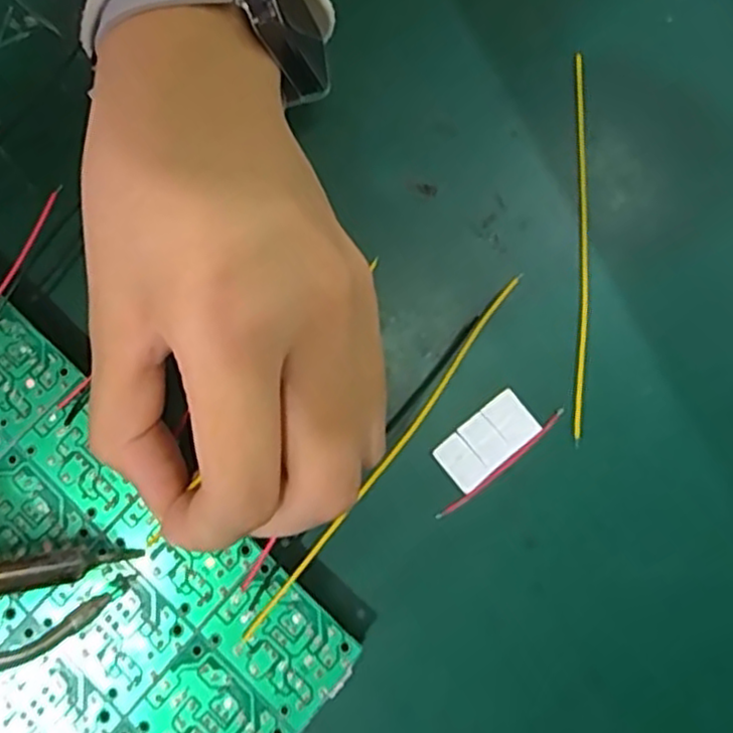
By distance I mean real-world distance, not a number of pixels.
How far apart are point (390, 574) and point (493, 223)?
0.365 ft

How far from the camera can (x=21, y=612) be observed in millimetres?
191

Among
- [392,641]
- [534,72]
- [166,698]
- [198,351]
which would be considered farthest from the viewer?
[534,72]

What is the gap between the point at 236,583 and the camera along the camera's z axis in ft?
0.650

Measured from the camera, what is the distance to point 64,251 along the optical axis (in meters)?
0.212

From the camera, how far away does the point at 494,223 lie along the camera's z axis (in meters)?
0.232

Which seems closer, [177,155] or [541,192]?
[177,155]

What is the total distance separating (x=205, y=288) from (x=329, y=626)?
0.102 metres

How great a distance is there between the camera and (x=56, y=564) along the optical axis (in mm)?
177

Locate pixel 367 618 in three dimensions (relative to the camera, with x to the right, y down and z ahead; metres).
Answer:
(-0.001, 0.067, 0.214)

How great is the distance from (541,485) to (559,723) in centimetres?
6.0

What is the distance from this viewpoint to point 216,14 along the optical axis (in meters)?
0.170

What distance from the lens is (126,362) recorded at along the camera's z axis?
0.169 m

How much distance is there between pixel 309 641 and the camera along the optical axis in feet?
0.651

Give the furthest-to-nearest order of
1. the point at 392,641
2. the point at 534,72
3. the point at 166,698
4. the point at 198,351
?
1. the point at 534,72
2. the point at 392,641
3. the point at 166,698
4. the point at 198,351

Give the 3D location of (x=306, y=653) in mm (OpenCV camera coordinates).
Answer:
(-17, 71, 198)

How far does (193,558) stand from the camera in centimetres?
19.7

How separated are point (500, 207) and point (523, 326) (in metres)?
0.040

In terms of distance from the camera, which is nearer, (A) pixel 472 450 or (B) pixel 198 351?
(B) pixel 198 351

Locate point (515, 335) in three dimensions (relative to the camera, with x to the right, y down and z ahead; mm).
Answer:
(45, -11, 227)

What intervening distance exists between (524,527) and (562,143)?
0.122 metres

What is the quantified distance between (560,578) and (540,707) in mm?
33
